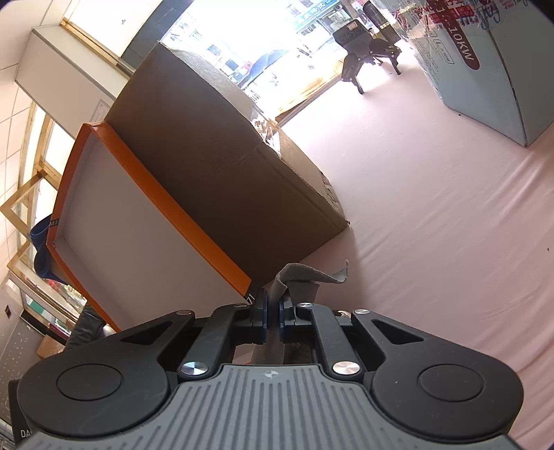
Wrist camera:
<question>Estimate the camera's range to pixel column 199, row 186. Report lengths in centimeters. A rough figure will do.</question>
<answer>26</answer>
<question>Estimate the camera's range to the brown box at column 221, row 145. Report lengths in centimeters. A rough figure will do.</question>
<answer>24</answer>
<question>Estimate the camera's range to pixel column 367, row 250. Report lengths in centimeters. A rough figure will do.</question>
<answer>26</answer>
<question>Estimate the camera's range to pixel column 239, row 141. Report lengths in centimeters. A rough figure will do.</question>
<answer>24</answer>
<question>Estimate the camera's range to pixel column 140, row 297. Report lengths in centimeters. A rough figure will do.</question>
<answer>28</answer>
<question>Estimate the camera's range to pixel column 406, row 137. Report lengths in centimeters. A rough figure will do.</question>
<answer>33</answer>
